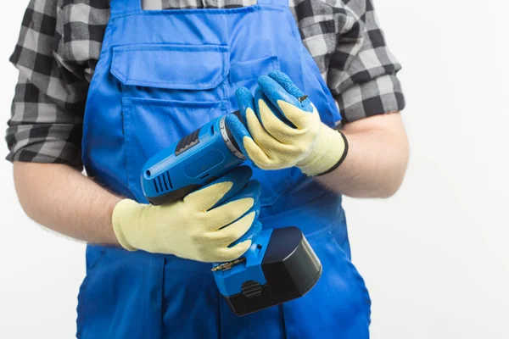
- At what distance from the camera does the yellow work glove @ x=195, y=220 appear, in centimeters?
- about 117.5 centimeters
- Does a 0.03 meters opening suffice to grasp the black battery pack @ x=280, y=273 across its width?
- no
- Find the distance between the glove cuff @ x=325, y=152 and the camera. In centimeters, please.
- about 121.1 centimeters
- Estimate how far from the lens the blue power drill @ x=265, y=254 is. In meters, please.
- about 1.188 meters
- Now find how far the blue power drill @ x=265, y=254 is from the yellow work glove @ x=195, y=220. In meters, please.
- about 0.095 meters
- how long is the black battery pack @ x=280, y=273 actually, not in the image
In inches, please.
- about 4.8 inches
